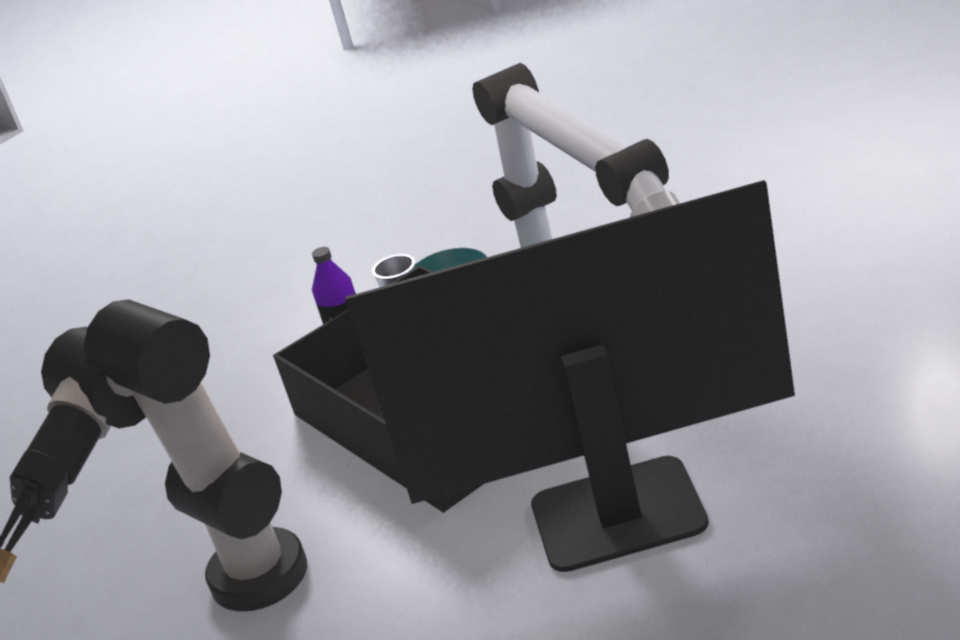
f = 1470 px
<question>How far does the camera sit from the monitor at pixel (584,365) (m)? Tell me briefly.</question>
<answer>Somewhere near 1.83 m.</answer>
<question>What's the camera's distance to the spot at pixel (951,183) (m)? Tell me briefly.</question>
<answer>2.52 m or so.</answer>
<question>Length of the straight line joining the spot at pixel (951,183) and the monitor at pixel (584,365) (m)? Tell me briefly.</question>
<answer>Just about 1.01 m.</answer>
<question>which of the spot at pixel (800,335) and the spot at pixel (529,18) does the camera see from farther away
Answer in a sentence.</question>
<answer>It's the spot at pixel (529,18).</answer>
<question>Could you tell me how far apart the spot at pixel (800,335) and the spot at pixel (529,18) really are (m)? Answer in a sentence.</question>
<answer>It's about 1.57 m.</answer>
